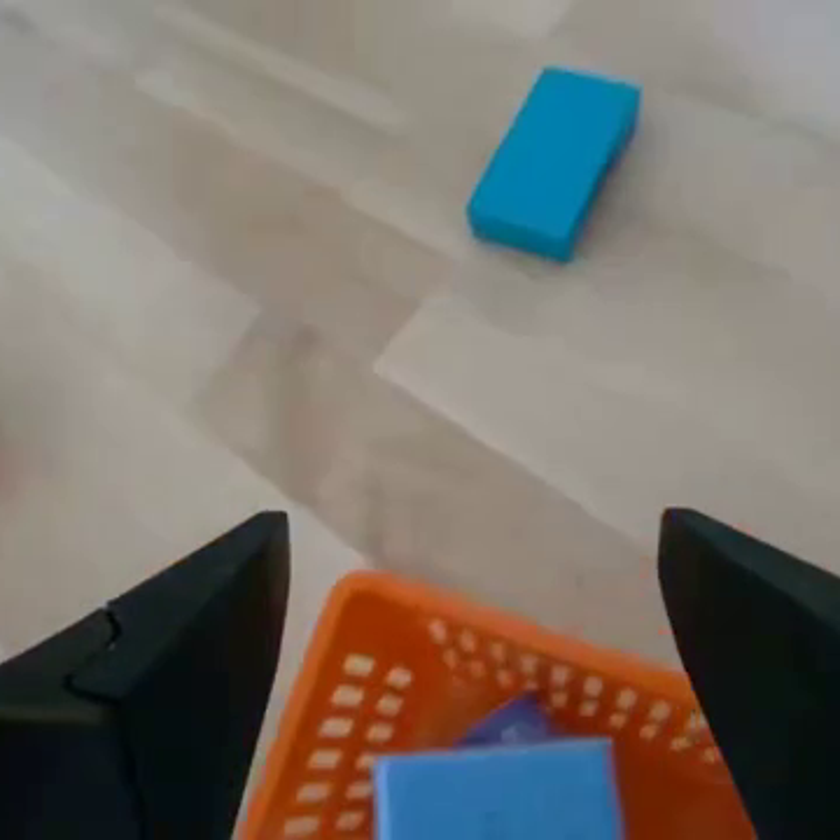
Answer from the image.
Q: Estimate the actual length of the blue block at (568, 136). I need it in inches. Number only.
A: 2.5
